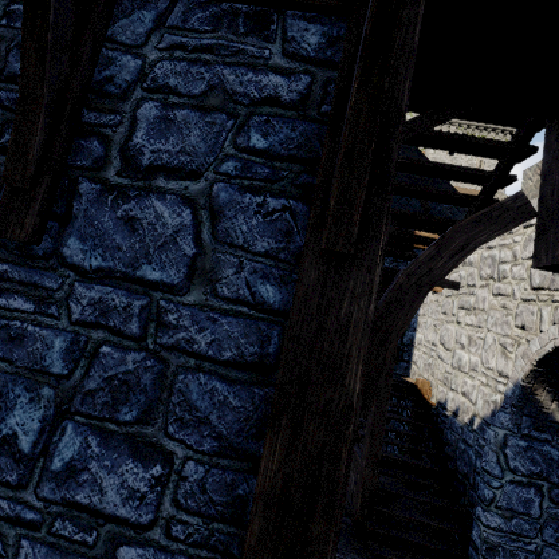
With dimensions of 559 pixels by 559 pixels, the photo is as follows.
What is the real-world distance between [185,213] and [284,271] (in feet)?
1.84

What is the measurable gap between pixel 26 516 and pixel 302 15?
274 cm

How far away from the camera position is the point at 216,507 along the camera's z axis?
196 cm

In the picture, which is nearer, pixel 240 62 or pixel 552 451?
pixel 240 62

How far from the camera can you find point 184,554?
195 cm

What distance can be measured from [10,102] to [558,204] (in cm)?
371

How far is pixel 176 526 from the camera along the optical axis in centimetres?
196

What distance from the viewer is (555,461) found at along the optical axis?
23.2 ft

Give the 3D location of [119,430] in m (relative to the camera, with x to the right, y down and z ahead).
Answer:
(-0.73, 0.67, 1.99)

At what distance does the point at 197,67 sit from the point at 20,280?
4.63ft

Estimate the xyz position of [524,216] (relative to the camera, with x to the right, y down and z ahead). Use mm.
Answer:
(1792, -488, 3305)

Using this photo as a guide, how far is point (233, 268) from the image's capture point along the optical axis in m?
2.03

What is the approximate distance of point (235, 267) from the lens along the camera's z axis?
203cm

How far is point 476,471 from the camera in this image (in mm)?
8163

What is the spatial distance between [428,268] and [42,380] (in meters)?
2.61

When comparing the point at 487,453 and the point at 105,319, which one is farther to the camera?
the point at 487,453

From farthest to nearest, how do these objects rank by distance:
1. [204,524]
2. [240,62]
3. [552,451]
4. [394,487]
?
1. [394,487]
2. [552,451]
3. [240,62]
4. [204,524]

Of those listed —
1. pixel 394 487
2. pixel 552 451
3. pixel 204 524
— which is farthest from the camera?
pixel 394 487

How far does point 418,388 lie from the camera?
10896 millimetres

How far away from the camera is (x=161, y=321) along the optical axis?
2.02 metres

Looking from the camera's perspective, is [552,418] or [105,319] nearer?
[105,319]

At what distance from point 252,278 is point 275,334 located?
0.28m

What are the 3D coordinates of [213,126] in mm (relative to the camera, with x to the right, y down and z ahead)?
(-337, -782, 2080)
